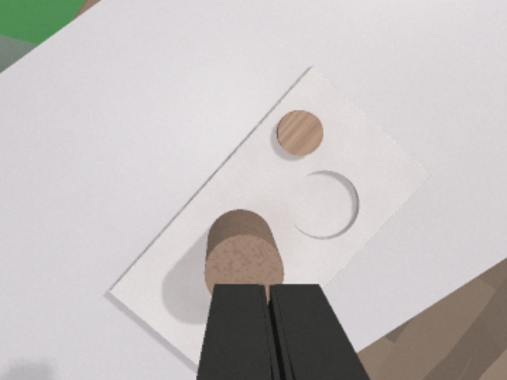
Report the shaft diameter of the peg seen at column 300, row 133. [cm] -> 2.7
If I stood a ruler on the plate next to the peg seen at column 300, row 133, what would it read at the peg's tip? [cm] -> 0.8
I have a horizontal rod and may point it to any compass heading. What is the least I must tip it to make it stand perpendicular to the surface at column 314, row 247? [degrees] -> 90
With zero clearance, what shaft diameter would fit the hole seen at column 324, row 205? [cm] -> 4.3
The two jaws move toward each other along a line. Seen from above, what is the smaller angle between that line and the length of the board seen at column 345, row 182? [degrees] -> 49
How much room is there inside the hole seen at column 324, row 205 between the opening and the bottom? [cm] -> 0.7
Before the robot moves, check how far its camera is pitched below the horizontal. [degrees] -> 78
